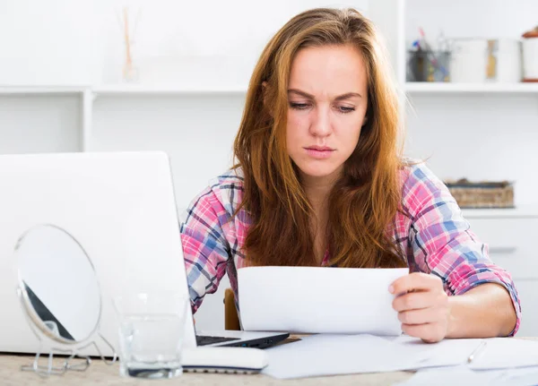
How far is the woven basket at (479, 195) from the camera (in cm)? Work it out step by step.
Edges: (450, 192), (514, 192)
Real span parallel to the image plane ≈ 18.3 cm
Span in the image = 514 - 450 = 64 px
Focal length ≈ 1360 px
Distance = focal length * real span / span in the image = 1360 * 18.3 / 64 = 388.9 cm
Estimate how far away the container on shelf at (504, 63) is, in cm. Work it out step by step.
Edges: (504, 38), (504, 82)
Real span parallel to the image plane ≈ 13.1 cm
Span in the image = 82 - 38 = 44 px
Distance = focal length * real span / span in the image = 1360 * 13.1 / 44 = 404.9 cm
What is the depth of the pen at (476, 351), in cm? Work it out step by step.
Edges: (486, 341), (467, 362)
Real span parallel to the image plane ≈ 3.7 cm
Span in the image = sqrt((486 - 467)^2 + (362 - 341)^2) = 28 px
Distance = focal length * real span / span in the image = 1360 * 3.7 / 28 = 179.7 cm
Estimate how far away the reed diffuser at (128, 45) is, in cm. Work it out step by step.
Edges: (127, 5), (125, 82)
Real span parallel to the image plane ≈ 23.1 cm
Span in the image = sqrt((127 - 125)^2 + (82 - 5)^2) = 77 px
Distance = focal length * real span / span in the image = 1360 * 23.1 / 77 = 408.0 cm
